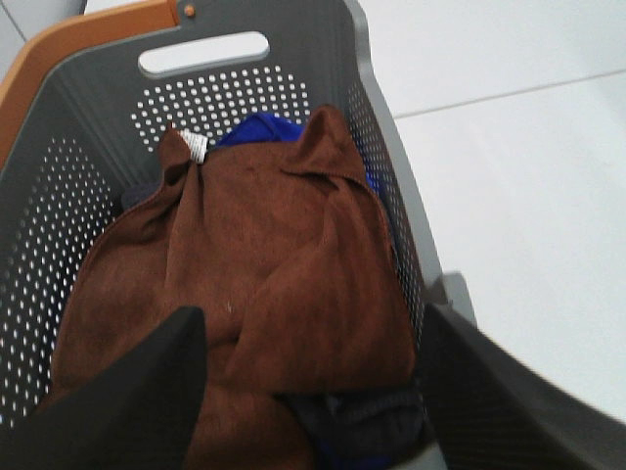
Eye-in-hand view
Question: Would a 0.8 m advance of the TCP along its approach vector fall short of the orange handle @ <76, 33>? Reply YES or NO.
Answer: NO

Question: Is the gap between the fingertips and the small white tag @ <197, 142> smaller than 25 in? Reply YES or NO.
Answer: YES

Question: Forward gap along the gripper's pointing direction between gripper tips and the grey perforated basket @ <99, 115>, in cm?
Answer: 35 cm

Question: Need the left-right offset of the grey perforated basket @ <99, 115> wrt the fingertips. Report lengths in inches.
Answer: 7 in left

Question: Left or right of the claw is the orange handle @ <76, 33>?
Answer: Left

